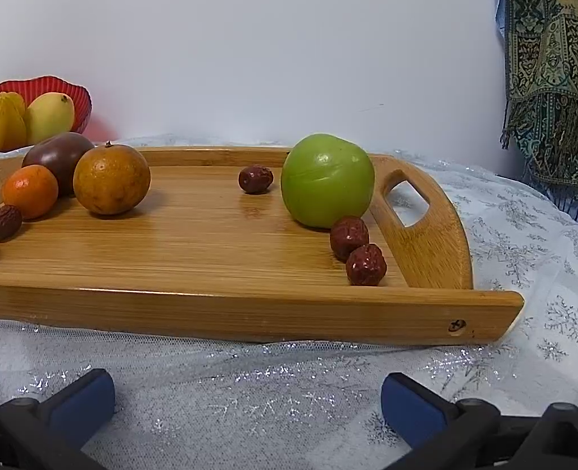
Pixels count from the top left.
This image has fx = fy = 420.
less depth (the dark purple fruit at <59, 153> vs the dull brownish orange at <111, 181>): dull brownish orange
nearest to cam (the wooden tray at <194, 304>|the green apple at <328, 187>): wooden tray
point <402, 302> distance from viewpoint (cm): 16
